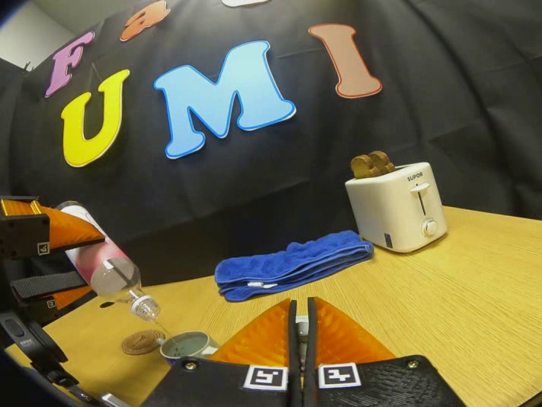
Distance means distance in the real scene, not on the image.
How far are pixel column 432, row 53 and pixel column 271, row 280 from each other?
33.6 inches.
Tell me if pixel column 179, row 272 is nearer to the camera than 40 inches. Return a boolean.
True
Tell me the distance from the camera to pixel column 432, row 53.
19.4 inches.
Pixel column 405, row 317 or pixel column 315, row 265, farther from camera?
Pixel column 315, row 265.
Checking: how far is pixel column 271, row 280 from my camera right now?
17.6 inches.
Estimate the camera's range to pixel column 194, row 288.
22.8 inches.
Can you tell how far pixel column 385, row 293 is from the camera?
11.3 inches.
